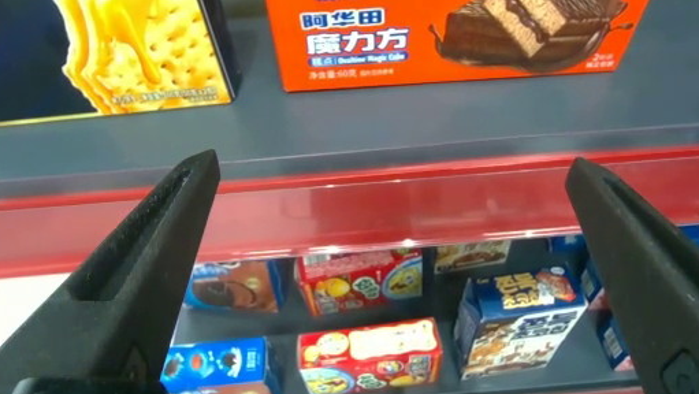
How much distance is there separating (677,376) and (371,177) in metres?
0.13

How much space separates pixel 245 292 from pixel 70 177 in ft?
1.15

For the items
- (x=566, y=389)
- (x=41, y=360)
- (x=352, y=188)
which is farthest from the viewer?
(x=566, y=389)

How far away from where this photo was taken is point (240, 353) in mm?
442

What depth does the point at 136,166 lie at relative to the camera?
0.20m

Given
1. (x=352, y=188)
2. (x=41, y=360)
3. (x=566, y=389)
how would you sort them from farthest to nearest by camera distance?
(x=566, y=389) > (x=352, y=188) > (x=41, y=360)

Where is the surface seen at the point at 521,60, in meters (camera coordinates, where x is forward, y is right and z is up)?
(0.221, 0.086, 0.067)

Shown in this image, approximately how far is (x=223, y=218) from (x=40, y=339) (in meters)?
0.12

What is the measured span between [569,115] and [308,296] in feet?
1.23

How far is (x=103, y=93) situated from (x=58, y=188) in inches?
1.94

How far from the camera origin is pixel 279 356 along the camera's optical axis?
511mm

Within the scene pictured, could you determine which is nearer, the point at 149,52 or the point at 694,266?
the point at 694,266

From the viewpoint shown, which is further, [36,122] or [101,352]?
[36,122]

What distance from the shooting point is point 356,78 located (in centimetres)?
22.4

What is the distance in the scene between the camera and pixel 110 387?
7.2cm

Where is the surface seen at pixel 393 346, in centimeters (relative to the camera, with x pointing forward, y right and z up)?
(44.3, 4.3, -14.7)

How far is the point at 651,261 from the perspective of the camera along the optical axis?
3.52 inches

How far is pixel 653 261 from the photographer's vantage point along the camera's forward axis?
0.292 ft

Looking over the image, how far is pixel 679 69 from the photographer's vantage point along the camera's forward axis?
226mm

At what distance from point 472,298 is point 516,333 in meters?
0.06

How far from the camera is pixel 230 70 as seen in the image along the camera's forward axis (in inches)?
8.64

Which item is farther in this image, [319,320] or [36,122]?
[319,320]

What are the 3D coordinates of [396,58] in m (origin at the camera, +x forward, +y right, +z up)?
(0.217, 0.023, 0.067)
